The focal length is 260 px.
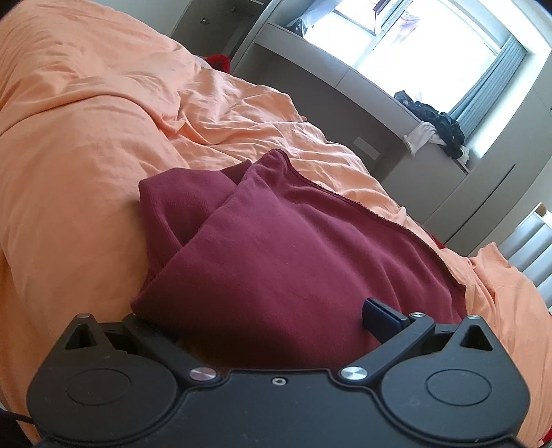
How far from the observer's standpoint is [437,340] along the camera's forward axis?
0.083 m

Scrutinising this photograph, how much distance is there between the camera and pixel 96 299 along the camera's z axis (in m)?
0.107

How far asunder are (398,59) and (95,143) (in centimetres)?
252.8

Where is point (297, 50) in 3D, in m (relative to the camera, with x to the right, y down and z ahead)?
(0.104, -1.292, 1.430)

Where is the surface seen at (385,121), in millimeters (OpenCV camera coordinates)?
(696, -797, 1517)

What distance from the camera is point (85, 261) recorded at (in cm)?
11.0

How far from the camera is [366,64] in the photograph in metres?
1.847

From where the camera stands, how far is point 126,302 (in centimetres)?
11.3

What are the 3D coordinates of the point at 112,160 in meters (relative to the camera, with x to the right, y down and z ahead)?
(-0.116, -0.055, 0.144)

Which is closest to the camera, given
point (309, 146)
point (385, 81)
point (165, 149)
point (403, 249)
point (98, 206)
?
point (98, 206)

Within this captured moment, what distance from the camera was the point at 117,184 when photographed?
0.138 meters

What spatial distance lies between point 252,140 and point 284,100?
13.46 inches

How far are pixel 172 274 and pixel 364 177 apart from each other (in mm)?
591

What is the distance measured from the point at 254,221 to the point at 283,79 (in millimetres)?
2270

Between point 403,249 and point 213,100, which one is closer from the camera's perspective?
point 403,249

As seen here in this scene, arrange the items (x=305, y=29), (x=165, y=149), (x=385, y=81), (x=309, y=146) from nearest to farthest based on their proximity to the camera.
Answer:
(x=165, y=149), (x=309, y=146), (x=305, y=29), (x=385, y=81)

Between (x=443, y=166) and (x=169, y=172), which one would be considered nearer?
(x=169, y=172)

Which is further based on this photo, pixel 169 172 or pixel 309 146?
pixel 309 146

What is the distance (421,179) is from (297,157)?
1.489 metres

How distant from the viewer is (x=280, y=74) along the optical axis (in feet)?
6.362

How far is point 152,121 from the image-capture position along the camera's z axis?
9.28 inches

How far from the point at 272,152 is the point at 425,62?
244.4 cm

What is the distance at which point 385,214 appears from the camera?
53.4 centimetres
